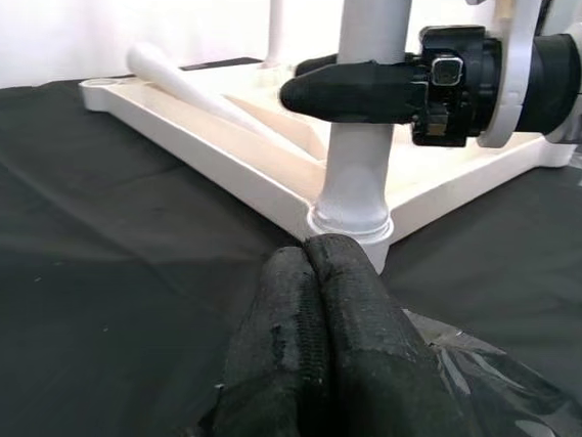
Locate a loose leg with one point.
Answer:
[186, 82]

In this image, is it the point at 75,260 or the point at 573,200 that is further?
the point at 573,200

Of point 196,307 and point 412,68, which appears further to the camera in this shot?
point 196,307

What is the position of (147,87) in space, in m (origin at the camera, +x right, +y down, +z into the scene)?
(-0.182, -0.166, 0.523)

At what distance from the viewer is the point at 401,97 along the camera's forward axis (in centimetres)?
20.5

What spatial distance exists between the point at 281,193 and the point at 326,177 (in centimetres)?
5.3

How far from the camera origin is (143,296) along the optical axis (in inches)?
10.54

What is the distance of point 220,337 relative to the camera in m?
0.242

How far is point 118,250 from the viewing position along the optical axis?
30.6cm

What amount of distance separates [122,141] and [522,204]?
1.404ft

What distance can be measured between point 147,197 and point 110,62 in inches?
17.92

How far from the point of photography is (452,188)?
1.115ft

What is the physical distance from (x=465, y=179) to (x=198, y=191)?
233 millimetres

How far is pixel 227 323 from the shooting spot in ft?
0.822

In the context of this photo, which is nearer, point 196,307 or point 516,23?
point 516,23

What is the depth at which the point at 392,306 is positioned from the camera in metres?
0.070

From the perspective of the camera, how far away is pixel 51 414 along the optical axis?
0.644 ft

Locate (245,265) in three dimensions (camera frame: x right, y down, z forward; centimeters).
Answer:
(-3.2, 3.3, 29.7)
